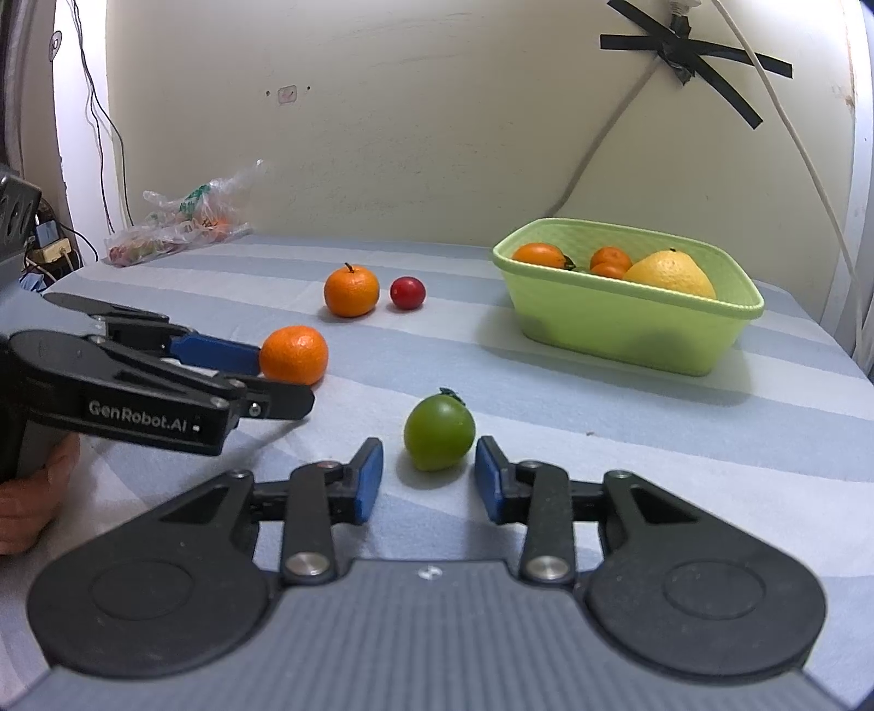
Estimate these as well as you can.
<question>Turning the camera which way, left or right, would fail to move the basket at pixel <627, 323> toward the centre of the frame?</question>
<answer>left</answer>
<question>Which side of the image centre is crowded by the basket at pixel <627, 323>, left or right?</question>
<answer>right</answer>
